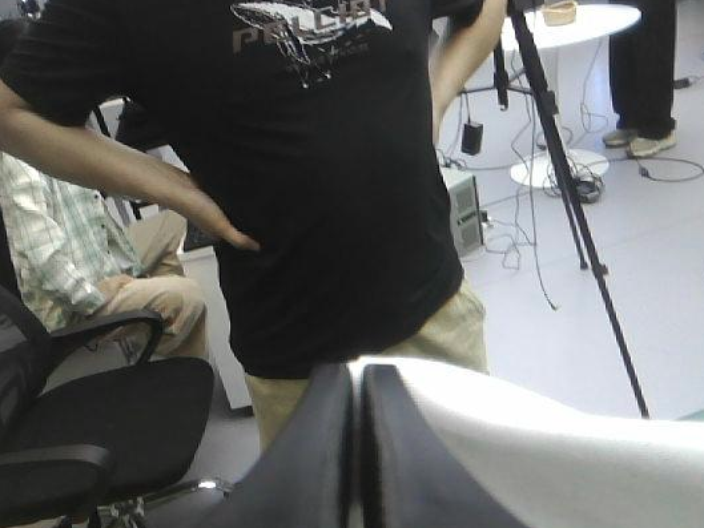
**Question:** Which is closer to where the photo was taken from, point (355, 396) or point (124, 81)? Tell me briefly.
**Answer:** Point (355, 396), it seems.

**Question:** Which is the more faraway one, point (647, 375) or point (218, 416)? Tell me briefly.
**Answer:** The farther one is point (218, 416).

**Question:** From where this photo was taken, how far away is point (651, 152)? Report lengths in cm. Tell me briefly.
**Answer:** It's 361 cm away.

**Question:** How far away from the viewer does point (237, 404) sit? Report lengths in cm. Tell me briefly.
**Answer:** Somewhere near 268 cm.

